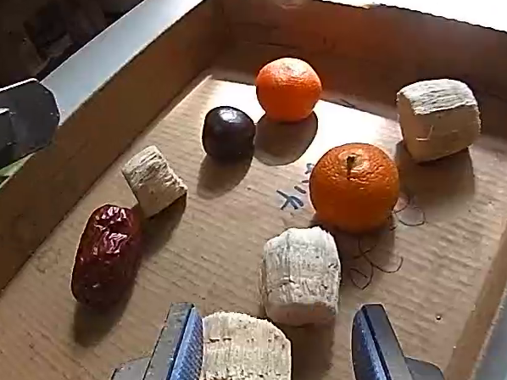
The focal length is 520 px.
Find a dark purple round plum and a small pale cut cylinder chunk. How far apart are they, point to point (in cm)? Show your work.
Dark purple round plum: pixel (228, 131), depth: about 23.7 cm
Small pale cut cylinder chunk: pixel (154, 180), depth: about 21.8 cm
Offset in the image plane: about 3.7 cm
Depth offset = 23.7 - 21.8 = 1.9 cm
Distance = sqrt(offset in the image plane^2 + depth offset^2) = sqrt(3.7^2 + 1.9^2) = 4.2 cm
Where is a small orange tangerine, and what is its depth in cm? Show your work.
Pixel: (287, 89)
Opposite edges: (281, 125), (294, 58)
Size in pixels = sqrt((294 - 281)^2 + (125 - 58)^2) = 68 px
Physical size: about 3.2 cm
Distance = focal length * physical size / size in pixels = 520 * 3.2 / 68 = 24.5 cm
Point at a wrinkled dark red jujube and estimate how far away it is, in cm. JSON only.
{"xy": [108, 243], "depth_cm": 20.0}
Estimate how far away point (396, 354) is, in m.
0.10
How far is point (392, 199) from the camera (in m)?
0.19
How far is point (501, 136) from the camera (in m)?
0.22
